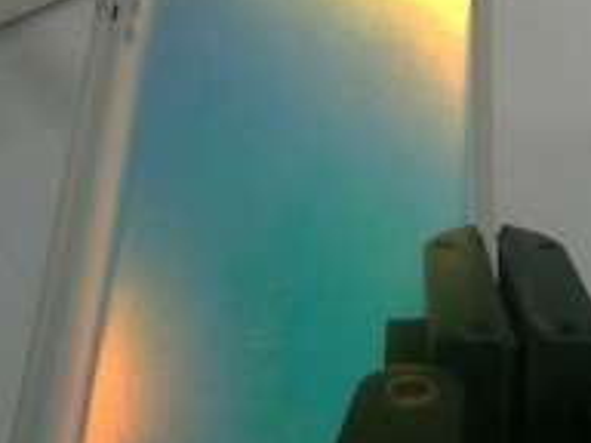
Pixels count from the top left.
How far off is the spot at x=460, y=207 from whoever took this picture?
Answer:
Around 10.0cm.
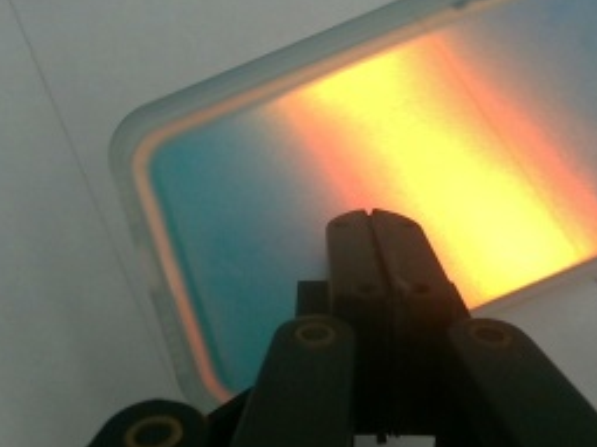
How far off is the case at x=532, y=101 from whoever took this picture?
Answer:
Around 11.6cm.
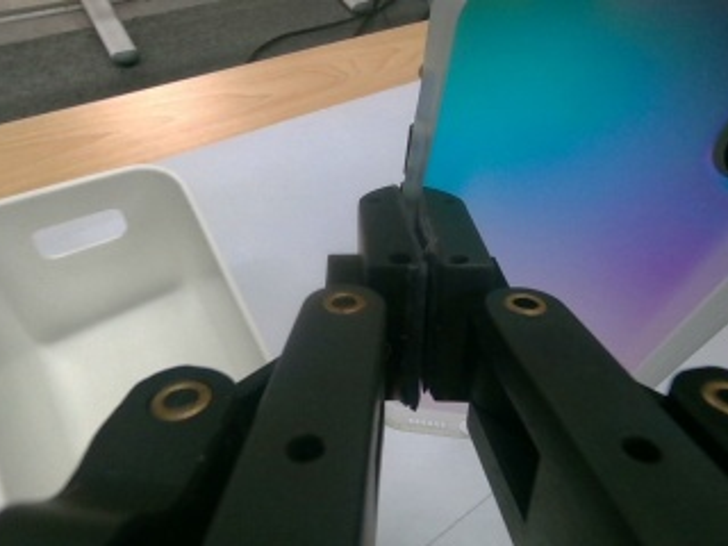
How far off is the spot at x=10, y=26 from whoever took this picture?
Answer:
Around 135.4cm.
